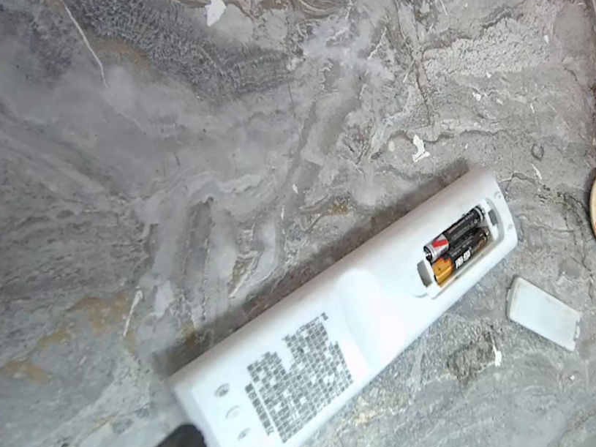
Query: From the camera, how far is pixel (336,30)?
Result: 0.245 metres
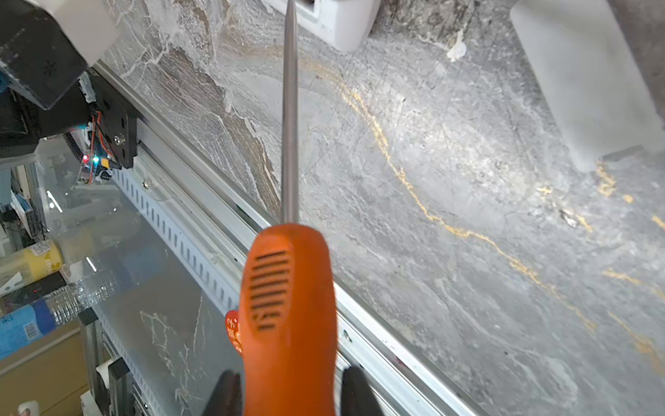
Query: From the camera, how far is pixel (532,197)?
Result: 0.164 metres
